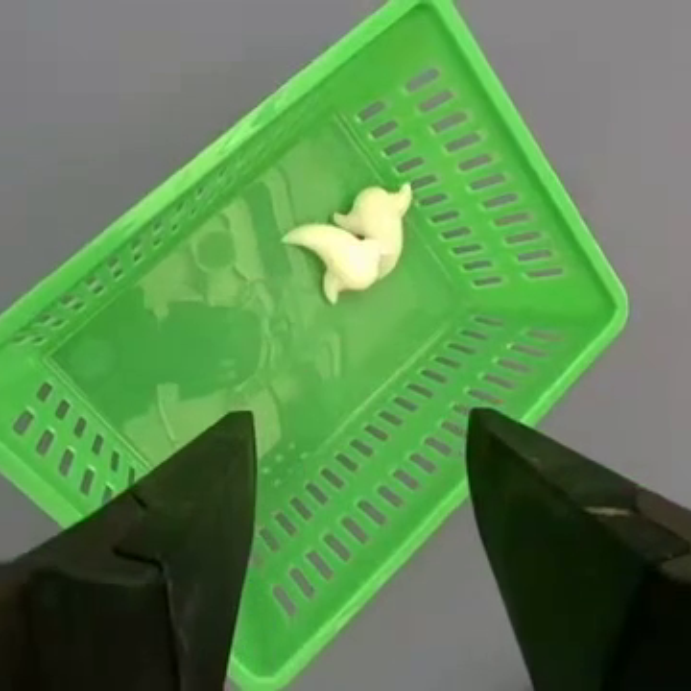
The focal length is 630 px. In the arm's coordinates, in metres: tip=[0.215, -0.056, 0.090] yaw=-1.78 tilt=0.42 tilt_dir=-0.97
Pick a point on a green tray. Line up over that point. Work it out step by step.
Green tray: at (286, 346)
Spot straight below the gripper: (245, 387)
Error right in the image ~ 0.015 m
Error up in the image ~ 0.013 m
Image right, in the arm's axes = (cos(yaw), sin(yaw)) = (cos(-1.78), sin(-1.78)) = (-0.208, -0.978)
Image up, in the arm's axes = (-sin(yaw), cos(yaw)) = (0.978, -0.208)
Move = error right * image right + error up * image up = 0.015 * (-0.208, -0.978) + 0.013 * (0.978, -0.208) = (0.010, -0.017) m
Target = tip + move = (0.215, -0.056) + (0.010, -0.017) = (0.225, -0.073) m
Distance to move = sqrt(0.010**2 + (-0.017)**2) = 0.01972 m
Lined up before the move (within 0.02 m)? 0.01972 < 0.02, so yes
